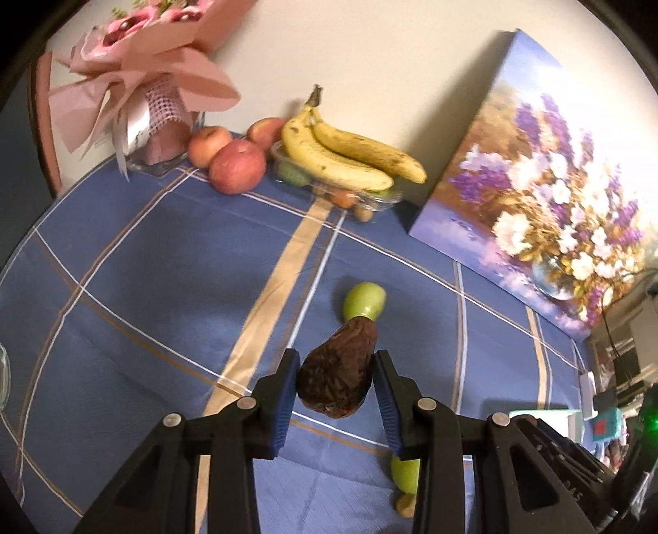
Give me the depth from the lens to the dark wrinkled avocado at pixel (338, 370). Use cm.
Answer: It's 9.8 cm away.
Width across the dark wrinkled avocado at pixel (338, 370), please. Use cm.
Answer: My estimate is 2.9 cm.
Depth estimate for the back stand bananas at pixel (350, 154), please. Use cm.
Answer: Looks like 30.9 cm.
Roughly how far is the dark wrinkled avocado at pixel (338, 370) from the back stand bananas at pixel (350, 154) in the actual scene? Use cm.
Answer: approx 30.3 cm
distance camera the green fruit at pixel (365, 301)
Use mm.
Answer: 234 mm.
